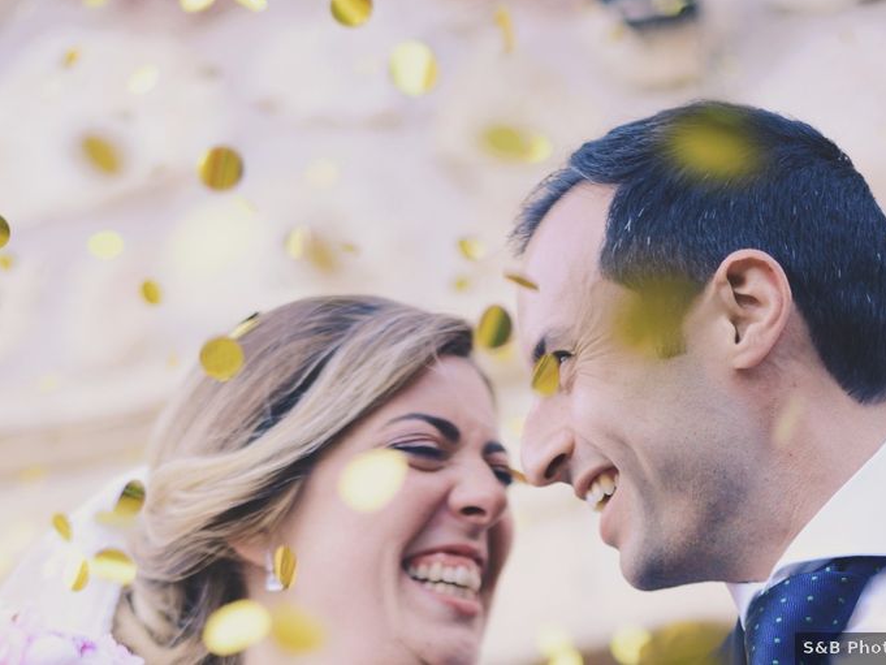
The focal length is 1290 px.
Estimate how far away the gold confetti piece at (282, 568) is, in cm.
159.2
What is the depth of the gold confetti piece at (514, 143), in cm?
219.9
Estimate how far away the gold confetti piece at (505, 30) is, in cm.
227.0
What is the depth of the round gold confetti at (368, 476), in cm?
158.0
